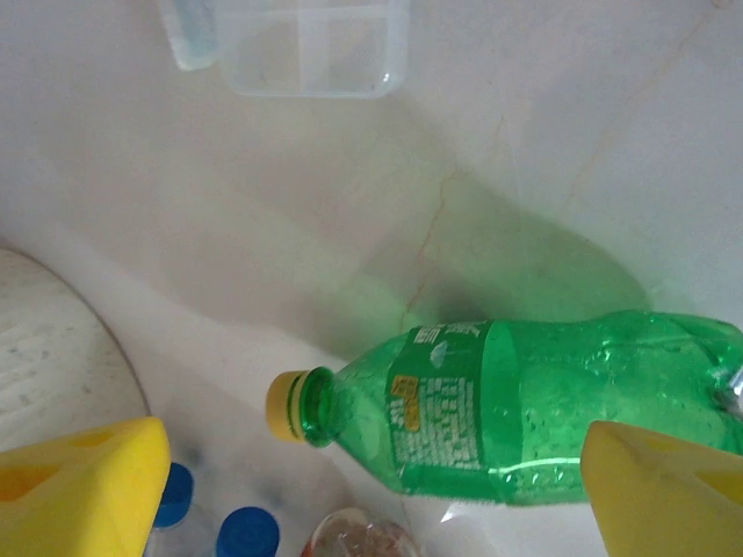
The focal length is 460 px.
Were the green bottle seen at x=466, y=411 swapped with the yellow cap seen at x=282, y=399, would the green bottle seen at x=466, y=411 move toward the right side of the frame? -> no
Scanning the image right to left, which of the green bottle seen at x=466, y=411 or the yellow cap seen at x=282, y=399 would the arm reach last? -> the yellow cap
